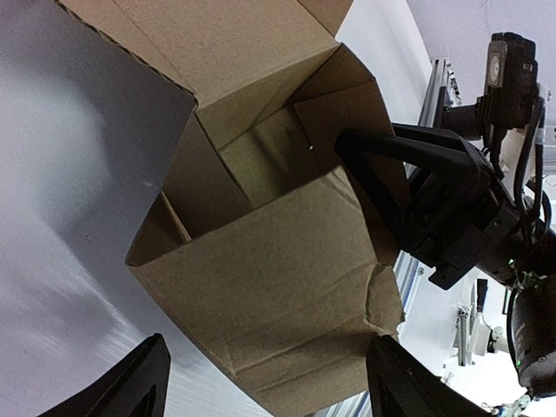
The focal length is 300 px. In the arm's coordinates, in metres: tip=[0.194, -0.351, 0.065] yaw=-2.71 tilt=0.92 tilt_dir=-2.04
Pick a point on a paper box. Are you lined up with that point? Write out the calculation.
Paper box: pixel (278, 269)
Spot straight below the gripper: (268, 356)
Gap right in the image ≈ -0.008 m (measured parallel to the ground, though from here the point appears right of the landing spot)
Gap up in the image ≈ 0.033 m
Image right, in the arm's axes = (cos(yaw), sin(yaw)) = (cos(-2.71), sin(-2.71)) = (-0.908, -0.418)
Image up, in the arm's axes = (-sin(yaw), cos(yaw)) = (0.418, -0.908)
Move = gap right × image right + gap up × image up = -0.008 × (-0.908, -0.418) + 0.033 × (0.418, -0.908) = (0.021, -0.027) m
New position = tip + move = (0.194, -0.351) + (0.021, -0.027) = (0.215, -0.378) m
Length of the move = √(0.021² + (-0.027)²) = 0.034 m
Lined up (within 0.02 m)? 0.034 ≥ 0.02, so no
